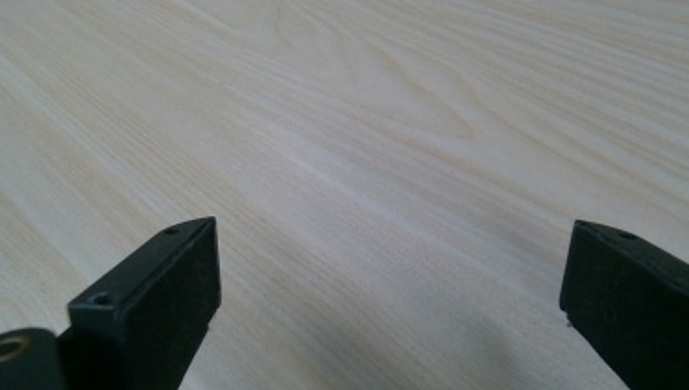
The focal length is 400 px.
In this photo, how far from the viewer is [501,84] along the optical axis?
172 millimetres

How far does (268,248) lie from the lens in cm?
14.0

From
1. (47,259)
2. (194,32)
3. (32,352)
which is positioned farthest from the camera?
(194,32)

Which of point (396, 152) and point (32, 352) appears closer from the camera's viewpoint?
point (32, 352)

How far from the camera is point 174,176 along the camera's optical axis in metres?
0.159

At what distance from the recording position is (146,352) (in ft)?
0.210

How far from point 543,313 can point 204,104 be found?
15.6cm

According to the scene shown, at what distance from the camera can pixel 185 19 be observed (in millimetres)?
209

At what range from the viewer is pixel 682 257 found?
5.01 inches

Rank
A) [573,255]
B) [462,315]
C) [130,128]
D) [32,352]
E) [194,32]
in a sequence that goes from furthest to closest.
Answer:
[194,32]
[130,128]
[462,315]
[573,255]
[32,352]

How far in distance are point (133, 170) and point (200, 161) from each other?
27 mm

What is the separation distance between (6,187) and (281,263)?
120mm

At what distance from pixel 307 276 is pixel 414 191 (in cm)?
5.0

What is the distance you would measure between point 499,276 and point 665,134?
92 mm

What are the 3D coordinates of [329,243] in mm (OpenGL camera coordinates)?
(-5, -17, -140)

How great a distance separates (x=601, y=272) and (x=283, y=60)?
15.7 cm

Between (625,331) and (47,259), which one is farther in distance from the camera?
(47,259)

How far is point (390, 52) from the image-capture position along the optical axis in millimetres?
187

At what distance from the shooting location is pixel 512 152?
0.505 ft

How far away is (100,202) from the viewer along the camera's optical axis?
6.11 inches

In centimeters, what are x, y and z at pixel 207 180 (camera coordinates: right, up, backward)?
(-5.3, 0.6, -15.7)

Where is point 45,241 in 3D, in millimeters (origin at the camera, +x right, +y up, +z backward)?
(-110, -17, -148)
